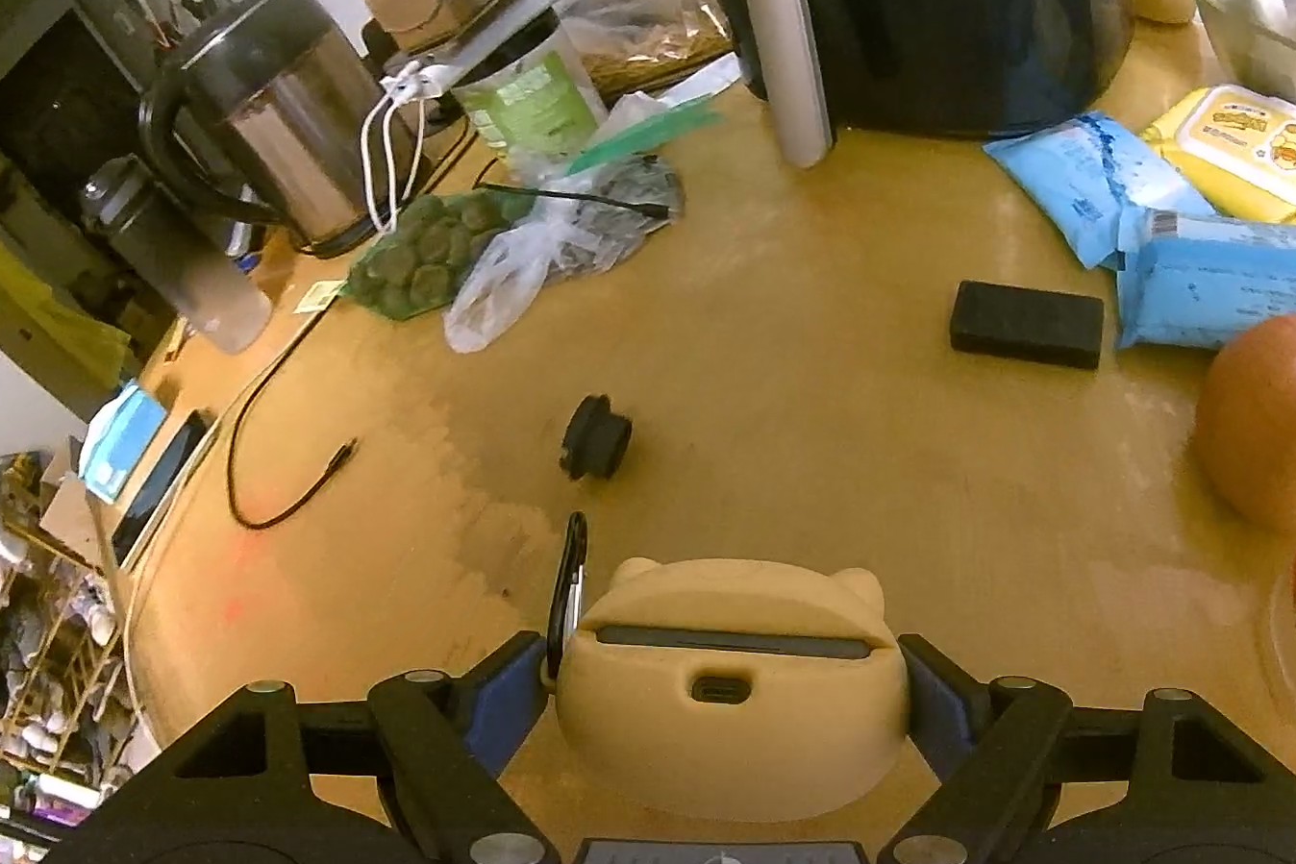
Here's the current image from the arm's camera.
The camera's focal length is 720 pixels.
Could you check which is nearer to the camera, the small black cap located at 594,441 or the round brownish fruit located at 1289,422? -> The round brownish fruit.
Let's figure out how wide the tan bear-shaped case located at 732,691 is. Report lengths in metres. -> 0.057m.
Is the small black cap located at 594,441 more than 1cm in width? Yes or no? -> Yes.
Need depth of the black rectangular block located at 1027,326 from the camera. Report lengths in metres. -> 0.287m.
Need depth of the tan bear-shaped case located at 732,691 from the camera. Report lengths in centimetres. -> 11.1cm.
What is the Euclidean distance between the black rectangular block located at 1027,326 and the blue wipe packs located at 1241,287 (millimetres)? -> 100mm.
